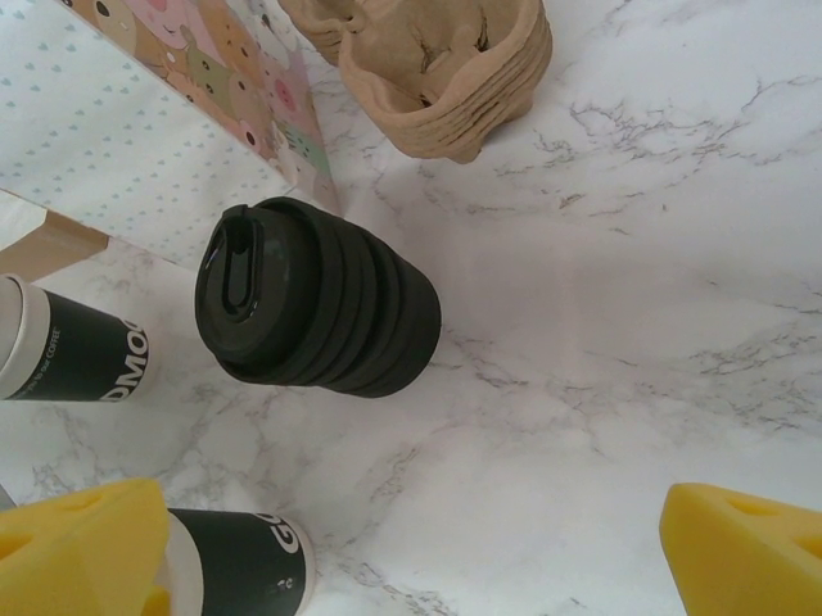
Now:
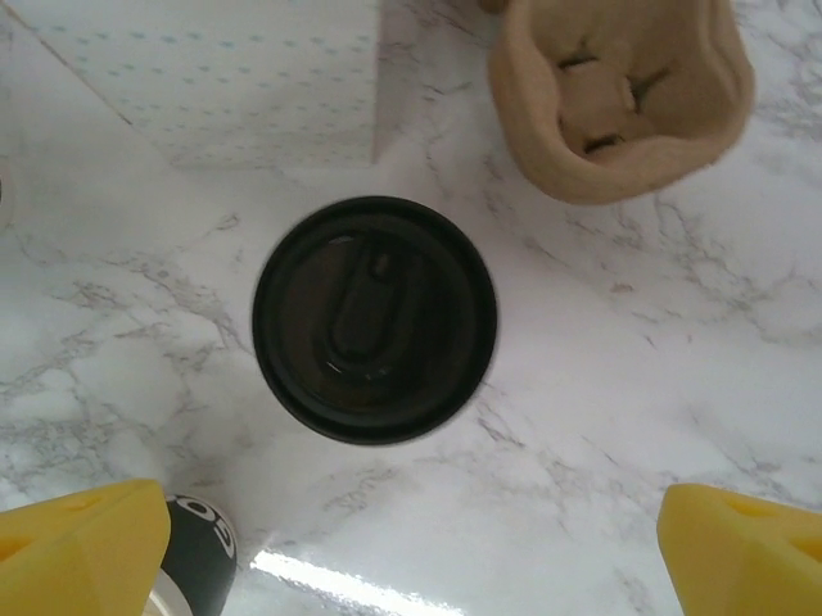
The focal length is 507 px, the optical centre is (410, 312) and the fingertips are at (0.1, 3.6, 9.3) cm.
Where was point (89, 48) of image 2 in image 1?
[106, 218]
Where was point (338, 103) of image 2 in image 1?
[249, 179]
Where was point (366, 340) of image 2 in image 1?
[242, 292]
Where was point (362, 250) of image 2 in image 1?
[228, 242]
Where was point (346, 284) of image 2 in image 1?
[227, 267]
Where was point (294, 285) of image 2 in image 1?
[208, 286]
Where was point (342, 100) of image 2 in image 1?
[249, 176]
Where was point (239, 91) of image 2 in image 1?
[188, 202]
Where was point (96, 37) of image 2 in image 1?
[103, 209]
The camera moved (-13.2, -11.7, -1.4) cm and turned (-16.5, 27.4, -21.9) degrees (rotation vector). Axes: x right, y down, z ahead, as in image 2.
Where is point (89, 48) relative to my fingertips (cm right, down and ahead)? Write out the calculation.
In image 1: (106, 218)
Lens distortion: small
Corrected for the turn = (106, 218) rotated by (16.5, -27.4, 21.9) degrees = (-373, -363)
Parallax in x = -373 - 89 = -462 px
Pixels from centre = -373 - 410 = -783 px
Depth = (focal length · move right - pixels from centre · move ahead) / parallax = (507 · (-13.2) - (-783) · (-1.4)) / (-462) = (-6692.4 - 1096.2) / (-462) = -7788.6 / (-462) = 16.9 cm
Right of the camera = (x - centre x) · depth / focal length = (89 - 410) · 16.9 / 507 = -10.7 cm
Down from the camera = (y - centre y) · depth / focal length = (48 - 312) · 16.9 / 507 = -8.8 cm
Offset = (right, down, depth) - fingertips = (-10.7, -8.8, 16.9) - (0.1, 3.6, 9.3) = (-10.8, -12.4, 7.6) cm
Between the fingers? no
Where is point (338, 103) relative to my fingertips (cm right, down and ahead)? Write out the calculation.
In image 1: (249, 179)
Lens distortion: small
Corrected for the turn = (249, 179) rotated by (16.5, -27.4, 21.9) degrees = (-14, -221)
Parallax in x = -14 - 338 = -352 px
Pixels from centre = -14 - 410 = -424 px
Depth = (focal length · move right - pixels from centre · move ahead) / parallax = (507 · (-13.2) - (-424) · (-1.4)) / (-352) = (-6692.4 - 593.6) / (-352) = -7286 / (-352) = 20.7 cm
Right of the camera = (x - centre x) · depth / focal length = (338 - 410) · 20.7 / 507 = -2.9 cm
Down from the camera = (y - centre y) · depth / focal length = (103 - 312) · 20.7 / 507 = -8.5 cm
Offset = (right, down, depth) - fingertips = (-2.9, -8.5, 20.7) - (0.1, 3.6, 9.3) = (-3.0, -12.1, 11.4) cm
Between the fingers? no
